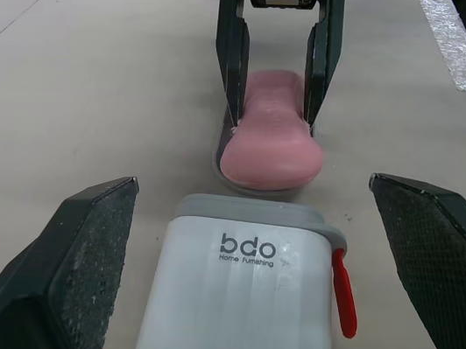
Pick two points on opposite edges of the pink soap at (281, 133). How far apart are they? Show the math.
True size ≈ 4.0 cm
Opposite edges: (241, 120), (319, 146)
Size in the image = √((319 − 241)² + (146 − 120)²) = 82 px
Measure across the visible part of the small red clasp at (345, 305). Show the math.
True size ≈ 3.0 cm
Opposite edges: (336, 249), (351, 336)
Size in the image = √((351 − 336)² + (336 − 249)²) = 88 px
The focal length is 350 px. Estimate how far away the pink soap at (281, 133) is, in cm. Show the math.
Depth = focal length × true size / size in the image = 350 × 4.0 / 82 = 17.1 cm
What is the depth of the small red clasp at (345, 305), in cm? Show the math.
Depth = focal length × true size / size in the image = 350 × 3.0 / 88 = 11.9 cm
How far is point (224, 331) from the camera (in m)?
0.104
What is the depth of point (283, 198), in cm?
18.1
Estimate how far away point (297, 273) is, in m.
0.115
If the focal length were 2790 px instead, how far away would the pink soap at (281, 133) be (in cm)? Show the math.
Depth = focal length × true size / size in the image = 2790 × 4.0 / 82 = 136.1 cm
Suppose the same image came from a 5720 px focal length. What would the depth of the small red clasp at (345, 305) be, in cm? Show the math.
Depth = focal length × true size / size in the image = 5720 × 3.0 / 88 = 195.0 cm
